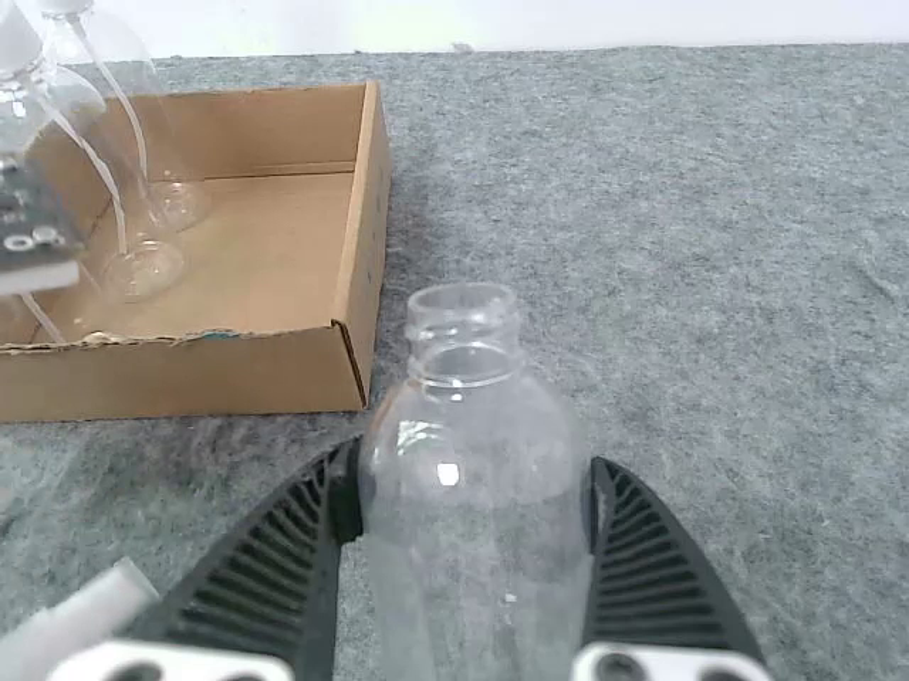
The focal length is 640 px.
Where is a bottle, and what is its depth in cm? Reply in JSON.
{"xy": [475, 464], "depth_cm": 11.9}
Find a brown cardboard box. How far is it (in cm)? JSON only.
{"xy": [263, 284], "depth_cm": 30.8}
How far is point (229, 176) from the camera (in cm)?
36.9
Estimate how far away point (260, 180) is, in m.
0.363
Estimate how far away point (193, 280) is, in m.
0.313
